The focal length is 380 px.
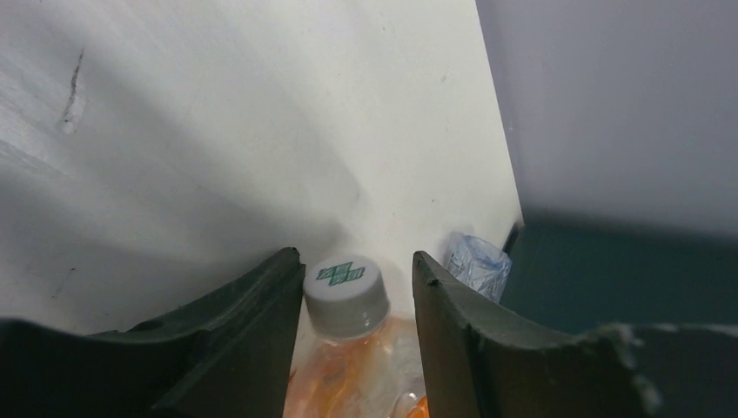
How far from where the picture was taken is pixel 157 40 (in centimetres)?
9.6

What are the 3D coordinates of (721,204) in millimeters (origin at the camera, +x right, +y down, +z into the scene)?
(261, -7, 273)

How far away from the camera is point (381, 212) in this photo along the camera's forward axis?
193 mm

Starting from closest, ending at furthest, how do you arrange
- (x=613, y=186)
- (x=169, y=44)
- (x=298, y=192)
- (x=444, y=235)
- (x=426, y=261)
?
(x=169, y=44) < (x=426, y=261) < (x=298, y=192) < (x=444, y=235) < (x=613, y=186)

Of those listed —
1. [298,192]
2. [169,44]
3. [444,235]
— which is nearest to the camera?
[169,44]

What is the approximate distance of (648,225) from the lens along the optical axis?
0.33 m

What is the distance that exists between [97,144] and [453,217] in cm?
21.5

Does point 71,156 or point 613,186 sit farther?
point 613,186

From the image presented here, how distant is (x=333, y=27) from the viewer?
14.2cm

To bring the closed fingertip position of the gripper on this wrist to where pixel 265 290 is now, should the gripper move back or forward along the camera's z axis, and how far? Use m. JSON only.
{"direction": "back", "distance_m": 0.049}

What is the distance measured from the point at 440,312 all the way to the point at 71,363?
2.65 inches

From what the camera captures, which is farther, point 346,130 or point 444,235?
point 444,235

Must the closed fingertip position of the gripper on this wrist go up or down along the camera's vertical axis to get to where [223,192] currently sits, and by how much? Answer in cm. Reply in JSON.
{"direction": "up", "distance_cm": 2.4}

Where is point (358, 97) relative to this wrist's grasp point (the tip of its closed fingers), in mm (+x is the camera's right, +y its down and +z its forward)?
(2, -67, 12)

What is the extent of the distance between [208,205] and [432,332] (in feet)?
0.25

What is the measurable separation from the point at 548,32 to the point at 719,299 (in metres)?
0.23

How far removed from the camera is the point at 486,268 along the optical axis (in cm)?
25.3

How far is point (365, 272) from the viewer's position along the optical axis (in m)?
0.14

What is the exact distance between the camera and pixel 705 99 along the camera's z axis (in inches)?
8.52

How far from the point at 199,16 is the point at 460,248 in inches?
7.95

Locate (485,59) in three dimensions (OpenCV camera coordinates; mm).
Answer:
(78, -102, 248)

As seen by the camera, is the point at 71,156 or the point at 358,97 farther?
the point at 358,97

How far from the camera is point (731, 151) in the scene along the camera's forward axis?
0.773 feet

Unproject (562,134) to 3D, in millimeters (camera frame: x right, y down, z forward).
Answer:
(152, -62, 291)

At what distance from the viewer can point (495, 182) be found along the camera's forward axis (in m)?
0.32

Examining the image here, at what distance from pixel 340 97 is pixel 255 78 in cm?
4.1

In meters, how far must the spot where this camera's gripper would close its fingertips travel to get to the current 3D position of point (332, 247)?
0.02
